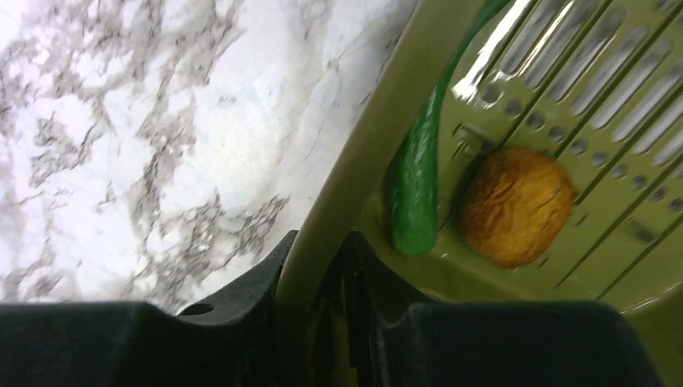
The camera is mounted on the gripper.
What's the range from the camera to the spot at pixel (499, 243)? 19.8 cm.
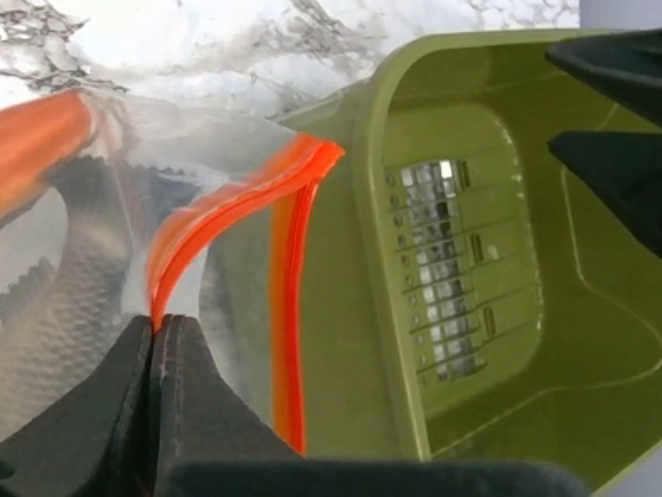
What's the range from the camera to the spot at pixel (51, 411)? 9.0 cm.
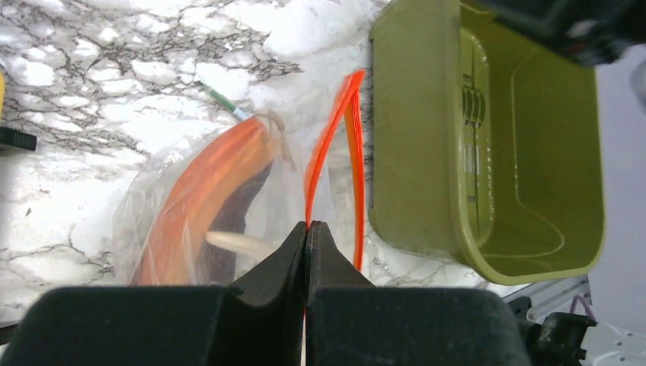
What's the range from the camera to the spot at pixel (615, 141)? 62.1 cm.
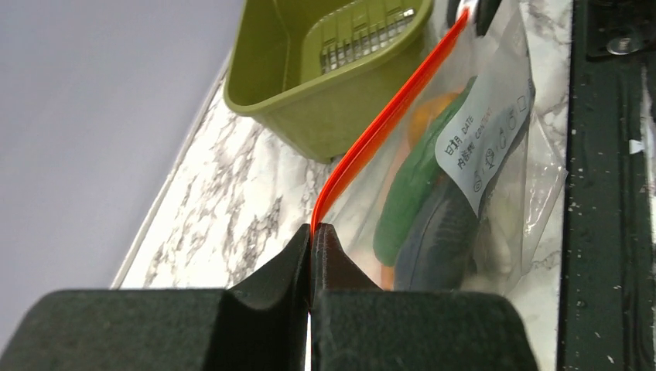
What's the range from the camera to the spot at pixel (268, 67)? 54.3 cm.
